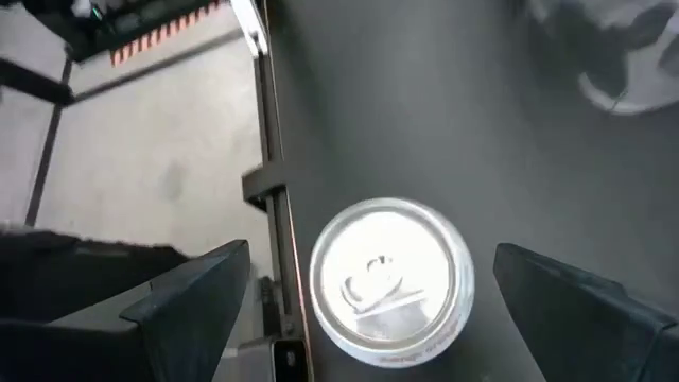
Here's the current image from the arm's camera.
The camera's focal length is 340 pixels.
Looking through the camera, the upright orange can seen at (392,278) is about 12.6 centimeters away.
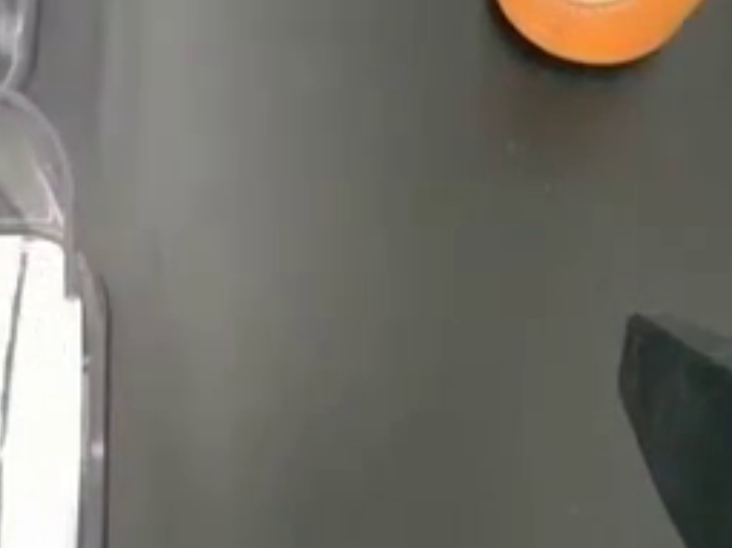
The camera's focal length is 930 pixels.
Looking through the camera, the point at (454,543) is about 27.8 centimeters away.
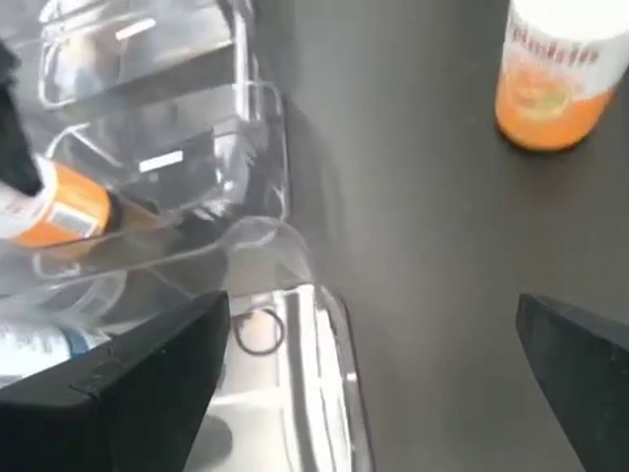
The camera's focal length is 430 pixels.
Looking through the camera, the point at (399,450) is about 24.4 centimeters away.
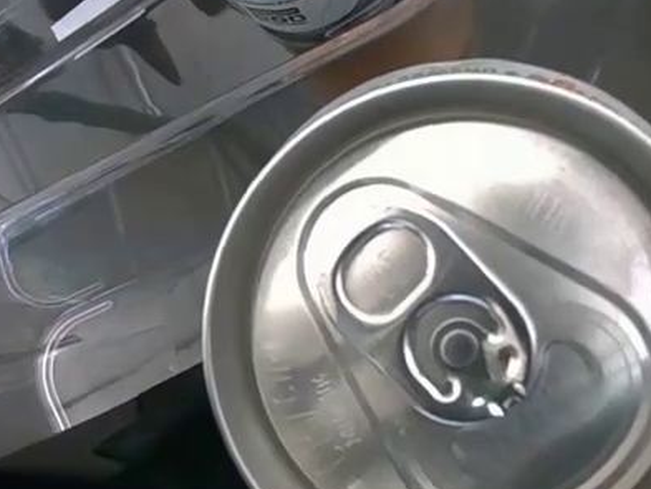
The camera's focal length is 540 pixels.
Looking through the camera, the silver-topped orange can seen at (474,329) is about 6.3 centimeters away.
